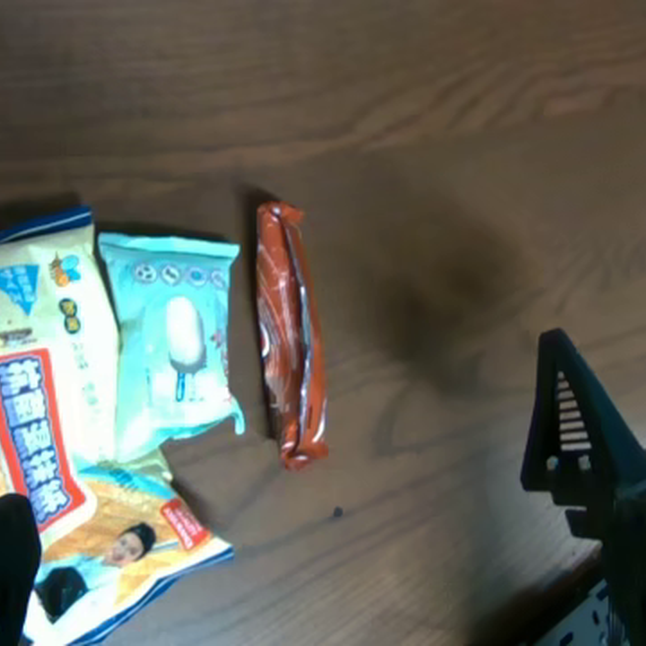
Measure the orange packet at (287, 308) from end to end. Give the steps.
Physical size ≈ 17.1 cm
Edge pixels: (275, 201), (305, 465)
Apparent size = sqrt((305 - 275)^2 + (465 - 201)^2) = 266 px
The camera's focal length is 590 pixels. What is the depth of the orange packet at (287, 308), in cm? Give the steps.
Distance = focal length * physical size / apparent size = 590 * 17.1 / 266 = 37.9 cm
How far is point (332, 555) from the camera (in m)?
0.383
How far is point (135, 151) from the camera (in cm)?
36.7
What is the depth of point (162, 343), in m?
0.322
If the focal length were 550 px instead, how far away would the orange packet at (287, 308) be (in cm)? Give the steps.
Distance = focal length * physical size / apparent size = 550 * 17.1 / 266 = 35.4 cm
